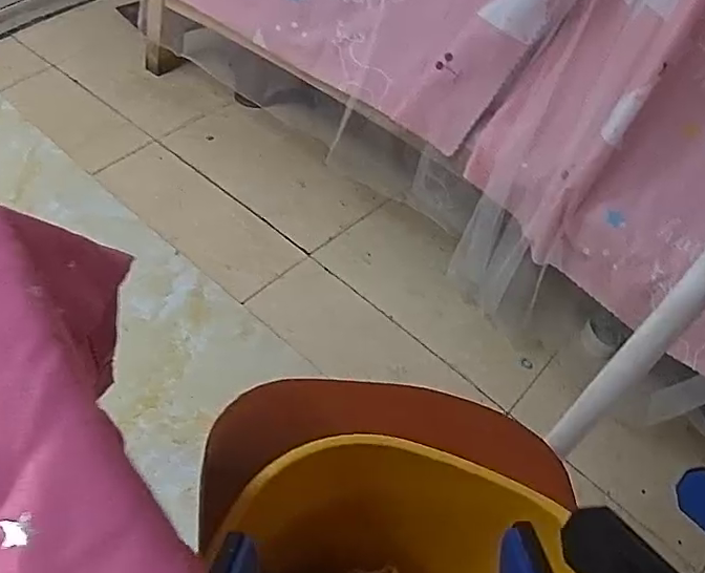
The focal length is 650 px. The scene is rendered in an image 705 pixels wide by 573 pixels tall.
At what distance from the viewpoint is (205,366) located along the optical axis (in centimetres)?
109.9

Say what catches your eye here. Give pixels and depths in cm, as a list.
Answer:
- bin [370,501]: 38.2 cm

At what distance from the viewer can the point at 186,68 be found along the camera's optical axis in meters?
1.678

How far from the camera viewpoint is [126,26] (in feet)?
5.877

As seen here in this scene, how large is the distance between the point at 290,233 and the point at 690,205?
0.784m

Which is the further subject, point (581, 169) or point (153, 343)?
point (153, 343)

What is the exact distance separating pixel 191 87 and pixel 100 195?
0.458 meters

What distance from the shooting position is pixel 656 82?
0.888 m

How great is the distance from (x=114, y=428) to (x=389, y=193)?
1.180m

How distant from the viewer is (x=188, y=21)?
1571 mm

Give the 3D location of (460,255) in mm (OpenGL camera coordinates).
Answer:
(205, 61, -1224)

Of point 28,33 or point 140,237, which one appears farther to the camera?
point 28,33

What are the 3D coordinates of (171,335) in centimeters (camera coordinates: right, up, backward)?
(-32.5, -8.2, -112.8)

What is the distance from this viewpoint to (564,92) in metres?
1.013

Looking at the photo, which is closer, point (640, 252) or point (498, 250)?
point (640, 252)

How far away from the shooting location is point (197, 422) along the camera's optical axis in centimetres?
102.7

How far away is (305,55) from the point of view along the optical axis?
1.278 m

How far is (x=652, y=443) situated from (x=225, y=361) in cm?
85.4
